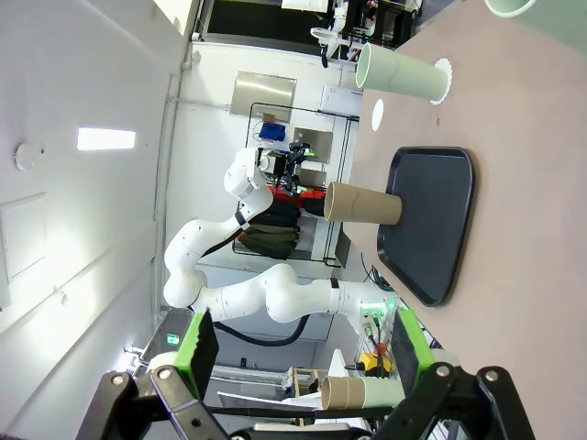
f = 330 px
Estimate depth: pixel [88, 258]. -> The range from the camera to pixel [88, 258] is 106.4 inches.
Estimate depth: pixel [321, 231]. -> The range from the camera to pixel [321, 231] is 178.2 inches.
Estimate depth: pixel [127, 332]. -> The range from the camera to pixel [127, 332] is 147.2 inches.
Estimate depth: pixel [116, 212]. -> The range from the camera to pixel [116, 212] is 125.2 inches.
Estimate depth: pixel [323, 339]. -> The range from the camera to pixel [323, 339] is 178.7 inches.
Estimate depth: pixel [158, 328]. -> The range from the camera to pixel [158, 328] is 189.3 inches.
